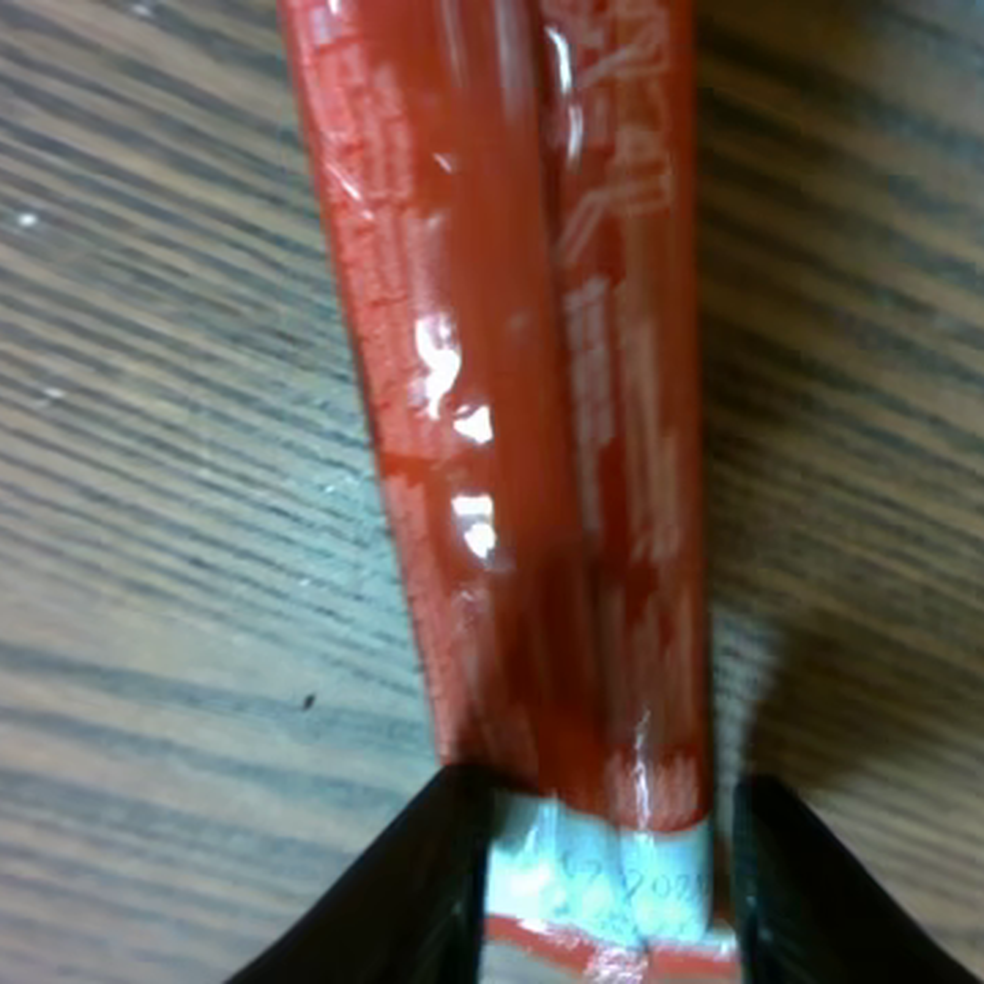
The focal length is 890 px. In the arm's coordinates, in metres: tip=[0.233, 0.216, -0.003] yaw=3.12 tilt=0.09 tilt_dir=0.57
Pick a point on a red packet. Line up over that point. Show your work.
Red packet: at (496, 107)
Where the gripper would land: (616, 813)
Gap right in the image ≈ -0.009 m
Gap up in the image ≈ 0.070 m
Image right, in the arm's axes = (cos(yaw), sin(yaw)) = (cos(3.12), sin(3.12)) = (-1.000, 0.022)
Image up, in the arm's axes = (-sin(yaw), cos(yaw)) = (-0.022, -1.000)
Move = gap right × image right + gap up × image up = -0.009 × (-1.000, 0.022) + 0.070 × (-0.022, -1.000) = (0.007, -0.070) m
New position = tip + move = (0.233, 0.216) + (0.007, -0.070) = (0.240, 0.146) m
Length of the move = √(0.007² + (-0.070)²) = 0.070 m
Lined up before the move (within 0.02 m)? 0.070 ≥ 0.02, so no
